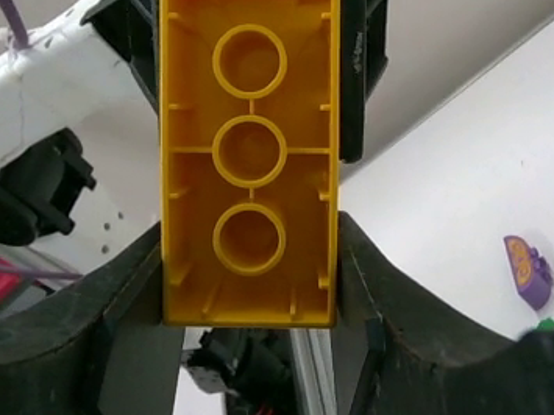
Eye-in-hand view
How far away from the viewer does the spot at [106, 180] sit? Use a full sentence.

The spot at [106, 180] has a depth from the camera of 87.6cm.

How far away from the viewer does the spot at [83, 200] sit? Use a full sentence.

The spot at [83, 200] has a depth from the camera of 50.9cm.

How far away from the viewer does the spot at [33, 39] sit? Use a full sentence.

The spot at [33, 39] has a depth from the camera of 35.7cm.

